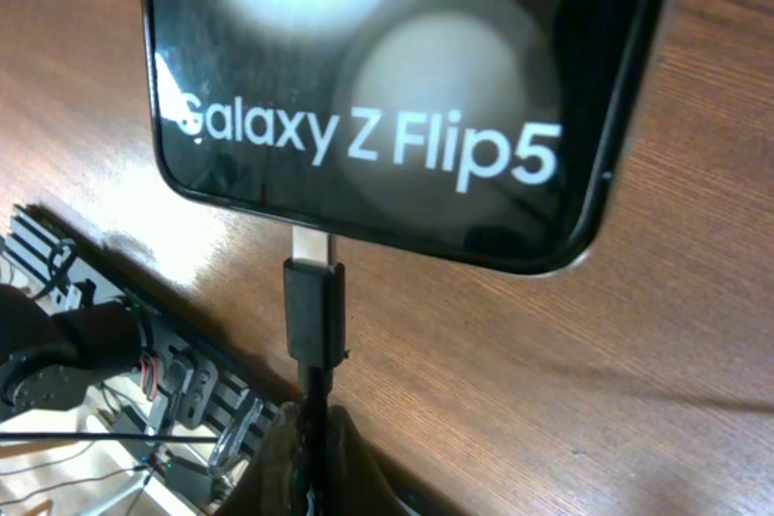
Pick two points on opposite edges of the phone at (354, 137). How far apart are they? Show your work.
Actual size ~ 6.8 cm
Edges: (155, 137), (627, 137)
Size in the image = 627 - 155 = 472 px
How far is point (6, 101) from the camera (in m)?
0.50
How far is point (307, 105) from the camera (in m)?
0.07
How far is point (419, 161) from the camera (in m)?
0.06
